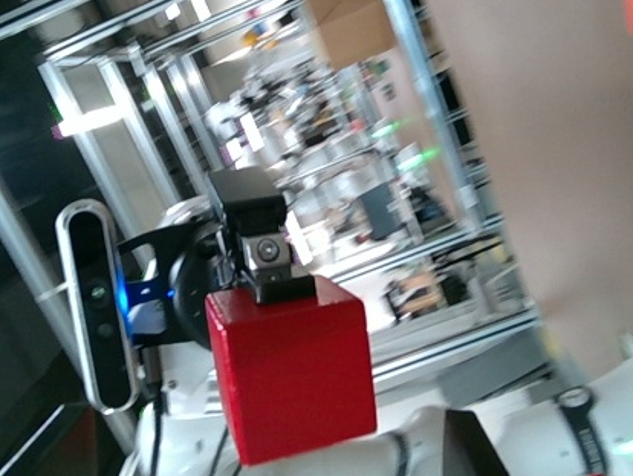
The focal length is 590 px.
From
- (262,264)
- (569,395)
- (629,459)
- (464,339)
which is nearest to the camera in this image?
(262,264)

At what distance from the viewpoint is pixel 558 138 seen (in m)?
0.87

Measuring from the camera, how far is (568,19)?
2.243ft

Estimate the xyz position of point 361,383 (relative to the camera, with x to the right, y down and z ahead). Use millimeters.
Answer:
(11, 36, 148)

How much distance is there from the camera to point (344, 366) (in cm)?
14.7

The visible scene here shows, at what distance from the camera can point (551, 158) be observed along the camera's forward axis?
3.111 ft

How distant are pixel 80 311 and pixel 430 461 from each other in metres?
0.77

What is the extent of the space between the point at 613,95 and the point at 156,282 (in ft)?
1.88

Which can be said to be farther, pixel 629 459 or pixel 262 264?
pixel 629 459

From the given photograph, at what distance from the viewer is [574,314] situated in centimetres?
119.4

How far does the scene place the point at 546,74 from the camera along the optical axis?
81.7 cm

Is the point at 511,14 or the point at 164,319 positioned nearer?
the point at 164,319

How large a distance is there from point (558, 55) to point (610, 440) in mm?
538

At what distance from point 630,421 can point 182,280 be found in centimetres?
79.0

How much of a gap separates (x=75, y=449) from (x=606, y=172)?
2.489ft

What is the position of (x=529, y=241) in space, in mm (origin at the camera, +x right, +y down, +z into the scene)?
(471, 6, 1310)

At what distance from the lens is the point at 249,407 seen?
0.483ft

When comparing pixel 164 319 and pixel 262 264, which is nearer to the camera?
pixel 262 264

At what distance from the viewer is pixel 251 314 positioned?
152mm

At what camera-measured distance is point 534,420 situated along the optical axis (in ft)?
2.90

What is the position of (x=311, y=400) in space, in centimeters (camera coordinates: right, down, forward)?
(-0.1, 4.0, 14.8)

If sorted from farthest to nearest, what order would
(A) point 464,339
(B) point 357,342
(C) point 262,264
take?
1. (A) point 464,339
2. (C) point 262,264
3. (B) point 357,342

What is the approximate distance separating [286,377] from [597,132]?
0.71 m
